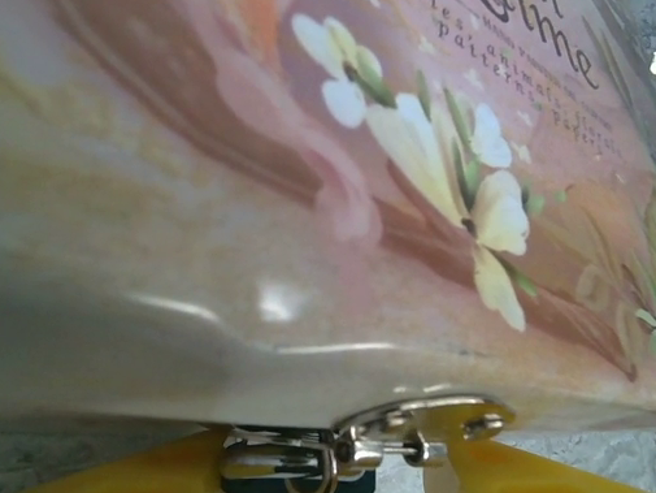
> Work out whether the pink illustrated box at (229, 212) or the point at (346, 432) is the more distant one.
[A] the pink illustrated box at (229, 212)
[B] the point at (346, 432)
[B]
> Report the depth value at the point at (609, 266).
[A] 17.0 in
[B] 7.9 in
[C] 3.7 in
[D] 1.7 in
[C]
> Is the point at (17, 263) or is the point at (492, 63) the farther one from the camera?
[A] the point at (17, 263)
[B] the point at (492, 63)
[B]
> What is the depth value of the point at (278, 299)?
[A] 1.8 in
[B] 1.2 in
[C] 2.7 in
[A]
